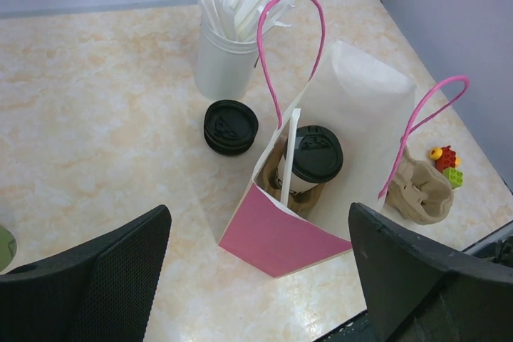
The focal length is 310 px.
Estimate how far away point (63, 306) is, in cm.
6.7
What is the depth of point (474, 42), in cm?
75.2
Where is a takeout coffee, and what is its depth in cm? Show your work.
Pixel: (318, 151)
Edge pixels: (315, 185), (322, 127)
Apparent span = √((322 - 315)² + (185 - 127)²) = 58 px
True span ≈ 8.7 cm
Depth = focal length · true span / apparent span = 310 · 8.7 / 58 = 46.5 cm
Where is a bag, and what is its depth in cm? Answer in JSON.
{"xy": [353, 100], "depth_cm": 40.1}
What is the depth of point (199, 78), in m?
0.573
